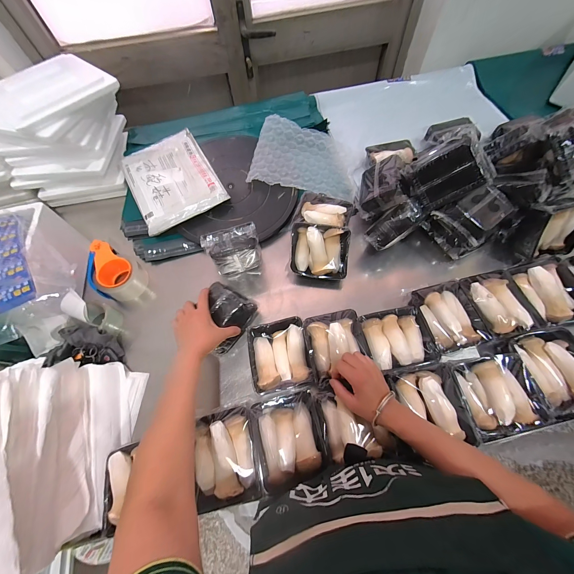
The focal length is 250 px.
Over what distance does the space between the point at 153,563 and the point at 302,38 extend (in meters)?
1.392

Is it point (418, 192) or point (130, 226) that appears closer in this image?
point (418, 192)

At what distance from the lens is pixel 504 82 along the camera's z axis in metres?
0.986

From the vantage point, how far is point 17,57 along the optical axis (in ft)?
2.466

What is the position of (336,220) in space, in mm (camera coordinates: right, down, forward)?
(126, -169, 640)

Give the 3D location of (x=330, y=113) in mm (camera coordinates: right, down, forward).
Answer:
(165, -653, 945)

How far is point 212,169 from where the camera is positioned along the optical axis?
74.0cm

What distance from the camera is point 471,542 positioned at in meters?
0.199

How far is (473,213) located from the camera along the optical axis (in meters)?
0.563

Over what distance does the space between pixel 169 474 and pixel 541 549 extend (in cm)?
36.0

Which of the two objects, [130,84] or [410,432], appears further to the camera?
[130,84]

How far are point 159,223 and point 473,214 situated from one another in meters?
0.764

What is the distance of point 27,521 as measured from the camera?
13.42 inches

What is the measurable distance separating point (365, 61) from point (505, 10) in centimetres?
49.3

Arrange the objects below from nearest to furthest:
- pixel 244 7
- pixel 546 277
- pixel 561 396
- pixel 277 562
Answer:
pixel 277 562 < pixel 561 396 < pixel 546 277 < pixel 244 7

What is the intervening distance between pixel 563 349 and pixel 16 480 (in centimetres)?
92.4

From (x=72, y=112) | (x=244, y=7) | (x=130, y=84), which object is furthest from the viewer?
(x=130, y=84)

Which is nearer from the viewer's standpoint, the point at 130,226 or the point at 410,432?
the point at 410,432

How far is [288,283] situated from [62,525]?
0.579 meters

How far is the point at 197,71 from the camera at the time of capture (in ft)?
3.171

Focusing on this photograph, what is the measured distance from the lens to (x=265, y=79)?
3.465ft

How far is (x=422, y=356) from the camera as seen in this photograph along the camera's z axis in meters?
0.515

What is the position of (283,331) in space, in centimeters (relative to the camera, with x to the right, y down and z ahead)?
(-0.8, 9.7, 55.0)
